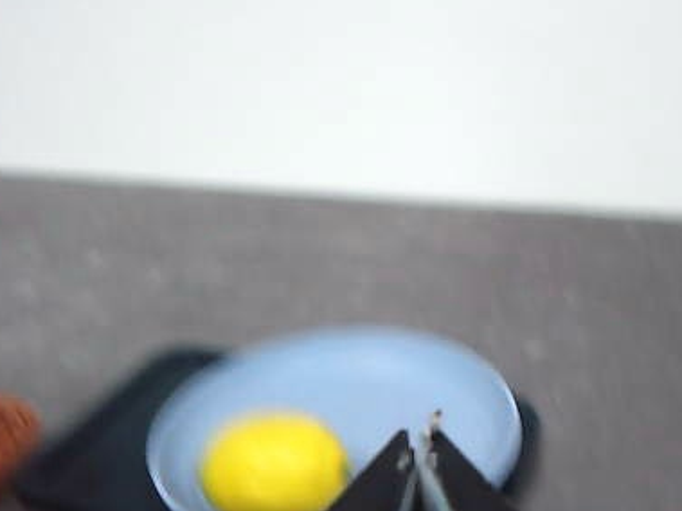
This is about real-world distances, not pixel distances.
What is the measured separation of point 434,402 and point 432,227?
30.3 centimetres

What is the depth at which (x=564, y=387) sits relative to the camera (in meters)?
0.515

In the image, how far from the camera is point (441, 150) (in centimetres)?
81.6

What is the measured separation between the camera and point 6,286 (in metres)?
0.713

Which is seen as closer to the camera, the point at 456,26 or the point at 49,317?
the point at 49,317

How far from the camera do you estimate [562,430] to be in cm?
47.5

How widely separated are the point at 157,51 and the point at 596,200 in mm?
477

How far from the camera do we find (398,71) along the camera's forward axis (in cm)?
79.8

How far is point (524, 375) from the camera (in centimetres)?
53.2

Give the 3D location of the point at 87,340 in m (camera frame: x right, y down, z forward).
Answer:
(-0.186, 0.064, 0.618)

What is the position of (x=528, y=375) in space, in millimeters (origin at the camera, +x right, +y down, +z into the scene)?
(125, 80, 532)

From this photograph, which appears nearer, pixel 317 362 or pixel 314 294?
pixel 317 362

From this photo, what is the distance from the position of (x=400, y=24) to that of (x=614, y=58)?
0.662ft

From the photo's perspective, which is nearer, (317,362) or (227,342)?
(317,362)

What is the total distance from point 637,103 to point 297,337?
387 mm

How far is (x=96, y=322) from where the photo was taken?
0.643 meters

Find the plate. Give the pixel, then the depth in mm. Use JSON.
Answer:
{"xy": [369, 387], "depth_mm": 506}

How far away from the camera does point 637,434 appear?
1.529 feet
